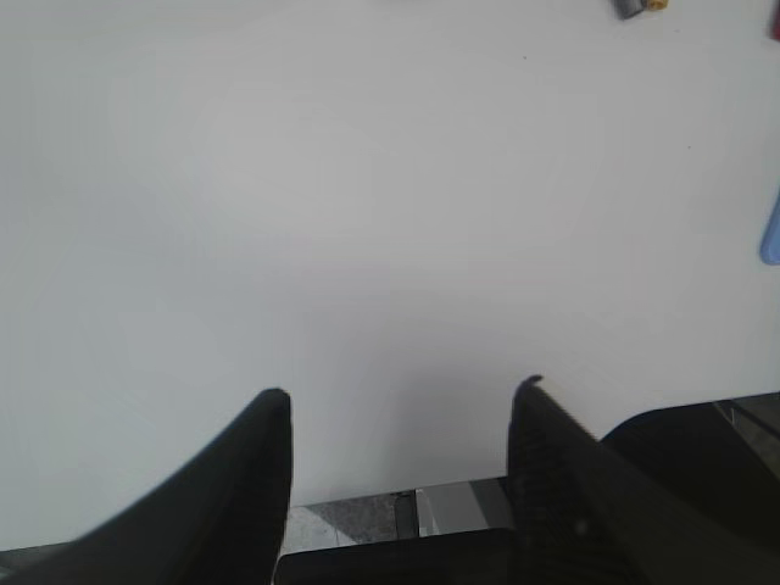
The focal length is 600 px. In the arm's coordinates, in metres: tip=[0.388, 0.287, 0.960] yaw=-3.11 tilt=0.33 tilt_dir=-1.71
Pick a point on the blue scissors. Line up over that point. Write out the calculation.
Blue scissors: at (770, 233)
Where the gripper would land: (374, 316)
Offset right in the image ≈ 0.213 m
Offset up in the image ≈ 0.046 m
Image right, in the arm's axes = (cos(yaw), sin(yaw)) = (cos(-3.11), sin(-3.11)) = (-1.000, -0.032)
Image up, in the arm's axes = (-sin(yaw), cos(yaw)) = (0.032, -1.000)
Move = offset right · image right + offset up · image up = 0.213 · (-1.000, -0.032) + 0.046 · (0.032, -1.000) = (-0.212, -0.053) m
Target = tip + move = (0.388, 0.287) + (-0.212, -0.053) = (0.176, 0.234) m
Distance to move = √((-0.212)² + (-0.053)²) = 0.219 m
Lined up before the move (within 0.02 m)? 0.219 ≥ 0.02, so no
